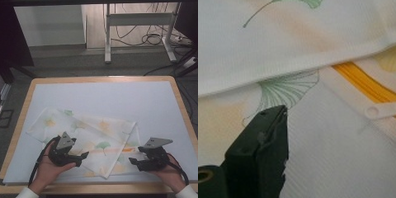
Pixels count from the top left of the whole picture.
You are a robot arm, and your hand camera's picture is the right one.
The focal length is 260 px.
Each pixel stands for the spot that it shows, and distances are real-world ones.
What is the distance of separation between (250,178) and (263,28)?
0.411ft

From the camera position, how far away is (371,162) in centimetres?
11.5

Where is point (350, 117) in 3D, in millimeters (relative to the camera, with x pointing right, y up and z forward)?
(27, -9, 129)

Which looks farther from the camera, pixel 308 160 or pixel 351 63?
pixel 351 63

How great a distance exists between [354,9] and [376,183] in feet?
0.362

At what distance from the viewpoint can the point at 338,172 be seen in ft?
0.385

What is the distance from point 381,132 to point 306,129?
3.8 cm

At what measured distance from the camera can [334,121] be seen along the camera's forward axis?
5.13 inches

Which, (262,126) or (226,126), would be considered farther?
(226,126)

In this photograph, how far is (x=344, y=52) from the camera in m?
0.150

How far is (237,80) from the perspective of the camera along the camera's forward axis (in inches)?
6.27

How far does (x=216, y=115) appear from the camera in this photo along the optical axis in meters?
0.151

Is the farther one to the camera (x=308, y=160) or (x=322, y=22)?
(x=322, y=22)

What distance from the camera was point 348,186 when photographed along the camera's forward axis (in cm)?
11.3

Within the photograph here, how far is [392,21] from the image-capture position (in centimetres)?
15.3

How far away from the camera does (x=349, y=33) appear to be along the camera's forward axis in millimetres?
157

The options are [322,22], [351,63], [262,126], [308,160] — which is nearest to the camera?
[262,126]

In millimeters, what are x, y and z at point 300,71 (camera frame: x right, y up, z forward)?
(2, 15, 151)

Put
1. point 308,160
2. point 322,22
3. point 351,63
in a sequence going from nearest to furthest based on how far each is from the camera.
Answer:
point 308,160, point 351,63, point 322,22

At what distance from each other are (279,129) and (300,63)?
77mm

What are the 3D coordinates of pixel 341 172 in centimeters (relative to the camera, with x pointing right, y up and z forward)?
(2.0, -3.3, 11.7)

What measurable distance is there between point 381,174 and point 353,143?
20 mm

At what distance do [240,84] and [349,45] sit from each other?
0.218 ft
